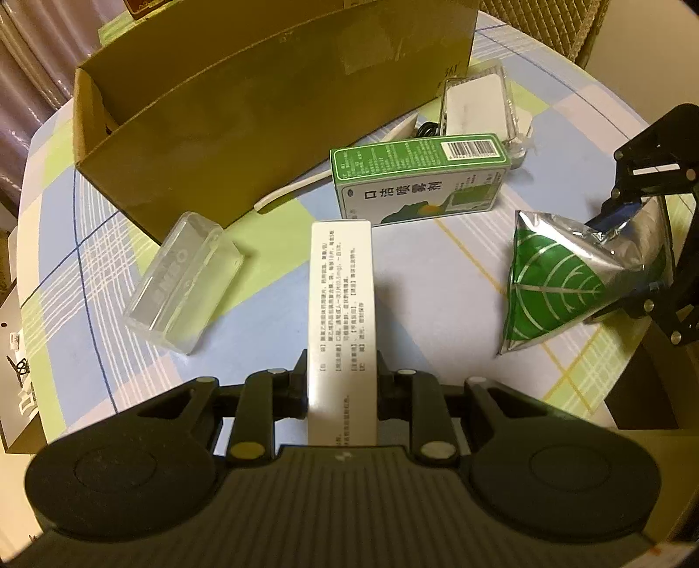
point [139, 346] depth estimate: 21.3 cm.
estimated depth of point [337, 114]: 22.2 cm.
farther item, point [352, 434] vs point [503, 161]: Point [503, 161].
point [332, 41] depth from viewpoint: 16.3 cm.
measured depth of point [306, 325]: 21.0 cm.
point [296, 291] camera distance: 21.9 cm.
